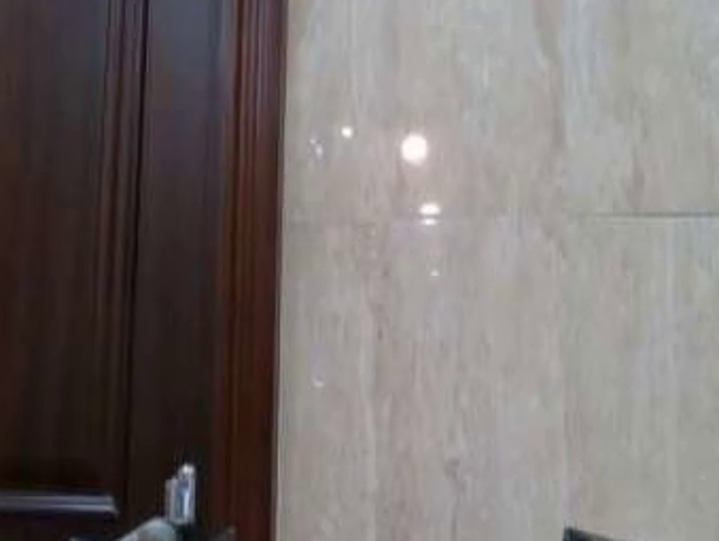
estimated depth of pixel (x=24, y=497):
71.5 cm
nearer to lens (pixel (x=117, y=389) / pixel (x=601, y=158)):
Pixel (x=601, y=158)
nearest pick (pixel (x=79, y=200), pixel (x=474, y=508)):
Pixel (x=474, y=508)
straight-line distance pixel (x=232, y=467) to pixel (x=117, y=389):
20.6 cm
